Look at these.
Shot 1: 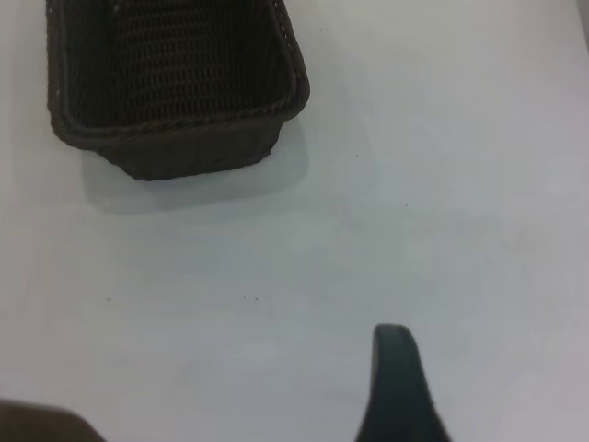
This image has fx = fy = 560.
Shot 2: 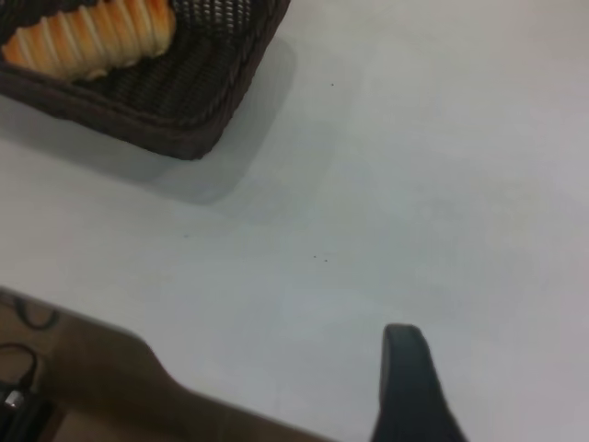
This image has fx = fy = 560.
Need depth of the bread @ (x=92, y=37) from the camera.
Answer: ~48.3 cm
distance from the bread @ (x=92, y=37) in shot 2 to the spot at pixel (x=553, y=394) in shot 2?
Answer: ~46.5 cm
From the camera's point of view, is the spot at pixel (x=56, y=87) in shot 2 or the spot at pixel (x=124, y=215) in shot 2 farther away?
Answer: the spot at pixel (x=124, y=215) in shot 2
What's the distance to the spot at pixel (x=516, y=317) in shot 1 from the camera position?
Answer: ~46.1 cm
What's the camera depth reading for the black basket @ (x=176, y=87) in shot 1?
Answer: ~54.8 cm
